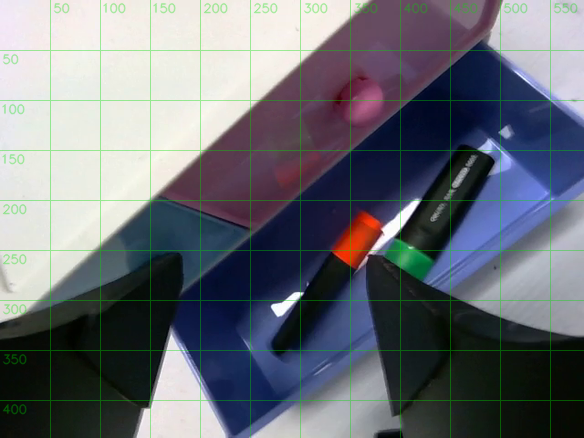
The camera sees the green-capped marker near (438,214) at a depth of 8.5 inches.
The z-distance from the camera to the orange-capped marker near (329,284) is 9.3 inches.
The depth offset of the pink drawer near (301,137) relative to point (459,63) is -2.2 inches.
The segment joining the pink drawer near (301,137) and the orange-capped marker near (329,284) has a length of 4.7 inches.
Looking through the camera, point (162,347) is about 5.1 inches away.
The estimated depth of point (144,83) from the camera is 5.0 inches.
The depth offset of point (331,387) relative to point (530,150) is 1.3 inches.
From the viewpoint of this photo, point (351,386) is 9.2 inches away.
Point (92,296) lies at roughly 3.8 inches from the camera.
